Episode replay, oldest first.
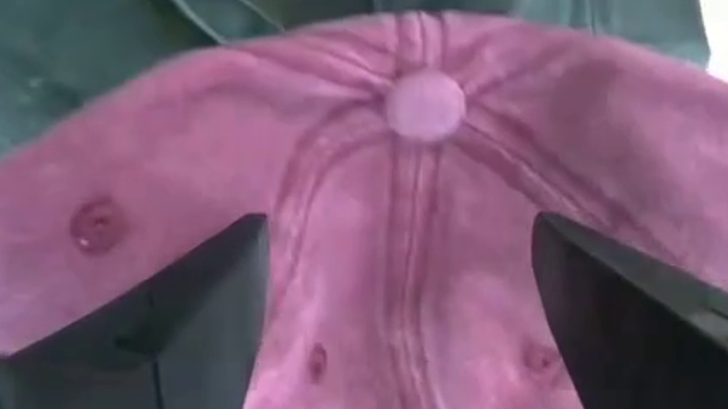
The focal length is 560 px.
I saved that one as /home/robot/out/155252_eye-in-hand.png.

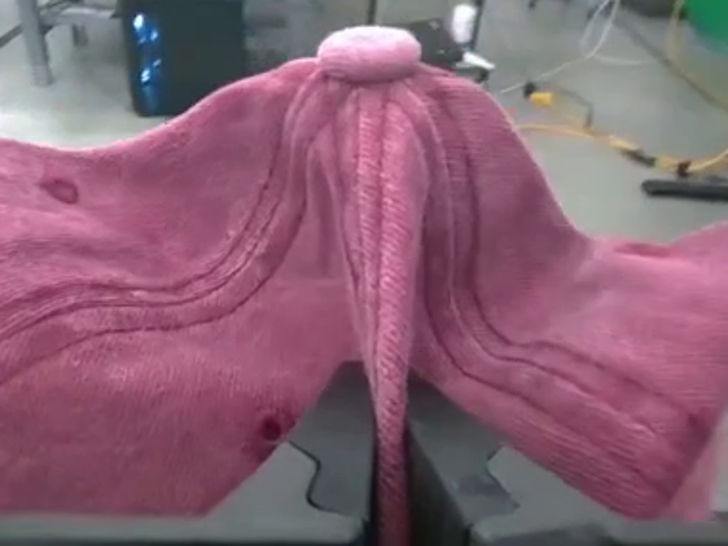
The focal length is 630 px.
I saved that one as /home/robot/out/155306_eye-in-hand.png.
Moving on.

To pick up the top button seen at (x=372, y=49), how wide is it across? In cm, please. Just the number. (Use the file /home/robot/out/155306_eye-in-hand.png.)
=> 1.1
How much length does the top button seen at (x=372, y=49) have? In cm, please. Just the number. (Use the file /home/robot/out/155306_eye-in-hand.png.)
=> 2.0
